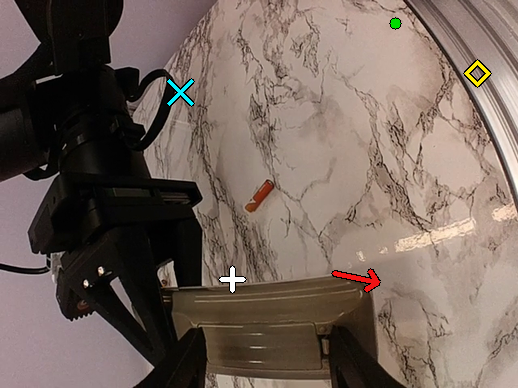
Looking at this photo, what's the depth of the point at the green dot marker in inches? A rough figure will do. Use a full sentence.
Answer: The camera is separated from the point at the green dot marker by 8 inches.
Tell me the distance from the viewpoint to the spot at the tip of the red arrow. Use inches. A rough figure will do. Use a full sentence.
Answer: As far as I can tell, the spot at the tip of the red arrow is 8 inches from the camera.
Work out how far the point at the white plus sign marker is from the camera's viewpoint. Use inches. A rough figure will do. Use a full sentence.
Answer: The depth of the point at the white plus sign marker is 13 inches.
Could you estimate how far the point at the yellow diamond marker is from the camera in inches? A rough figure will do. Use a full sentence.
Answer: The point at the yellow diamond marker sits 6 inches from the camera.
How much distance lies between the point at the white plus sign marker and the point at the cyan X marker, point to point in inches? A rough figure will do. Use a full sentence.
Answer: From the point at the white plus sign marker to the point at the cyan X marker it is 15 inches.
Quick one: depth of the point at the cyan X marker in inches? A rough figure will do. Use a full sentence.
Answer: Relative to the camera, the point at the cyan X marker sits at a depth of 19 inches.
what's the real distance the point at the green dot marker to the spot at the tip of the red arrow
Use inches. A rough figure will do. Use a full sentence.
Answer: The point at the green dot marker and the spot at the tip of the red arrow sit about 9 inches from each other.
